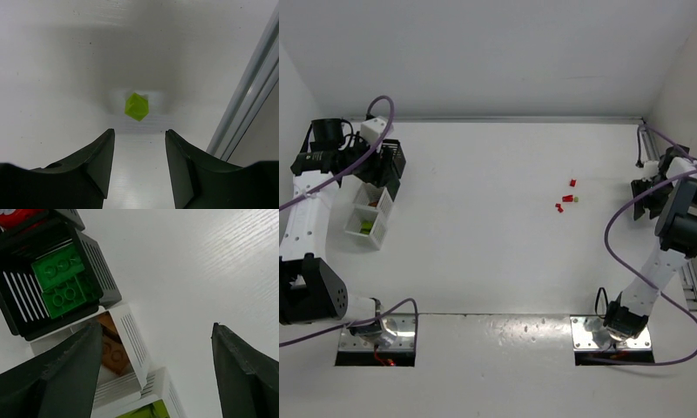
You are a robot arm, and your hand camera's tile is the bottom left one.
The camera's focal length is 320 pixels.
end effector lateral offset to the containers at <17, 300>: left: 130 mm
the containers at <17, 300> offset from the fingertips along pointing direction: 96 mm
